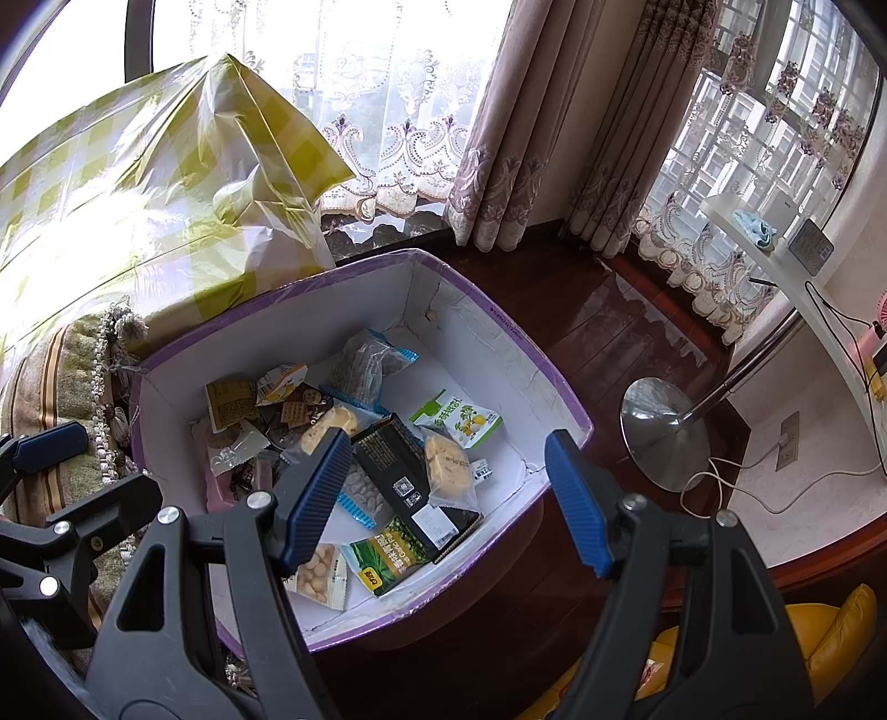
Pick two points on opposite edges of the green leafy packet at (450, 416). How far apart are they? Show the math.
True span ≈ 7.5 cm
Edge pixels: (424, 403), (489, 435)
Apparent span = √((489 − 424)² + (435 − 403)²) = 72 px
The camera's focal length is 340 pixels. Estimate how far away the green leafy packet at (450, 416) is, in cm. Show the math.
Depth = focal length × true span / apparent span = 340 × 7.5 / 72 = 35.4 cm
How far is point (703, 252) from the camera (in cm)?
113.1
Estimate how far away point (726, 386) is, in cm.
71.1
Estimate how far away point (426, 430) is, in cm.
31.2
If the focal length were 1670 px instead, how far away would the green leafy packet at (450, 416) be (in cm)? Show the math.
Depth = focal length × true span / apparent span = 1670 × 7.5 / 72 = 174.0 cm
